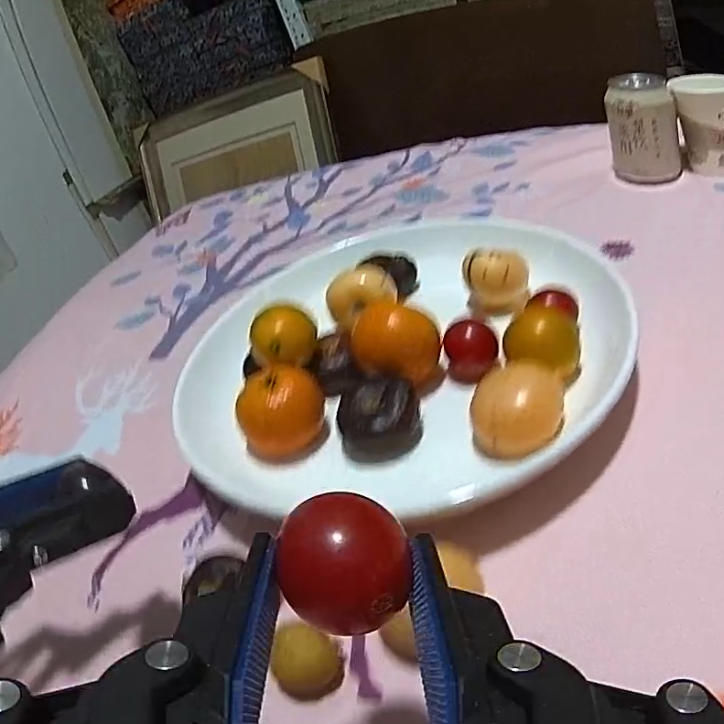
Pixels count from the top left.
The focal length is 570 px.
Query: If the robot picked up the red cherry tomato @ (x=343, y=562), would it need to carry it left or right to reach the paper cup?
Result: right
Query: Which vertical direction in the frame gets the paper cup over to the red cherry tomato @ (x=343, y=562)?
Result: down
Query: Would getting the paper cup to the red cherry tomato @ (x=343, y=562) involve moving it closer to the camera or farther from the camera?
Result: closer
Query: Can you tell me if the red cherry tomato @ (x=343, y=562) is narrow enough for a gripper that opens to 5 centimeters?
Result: yes
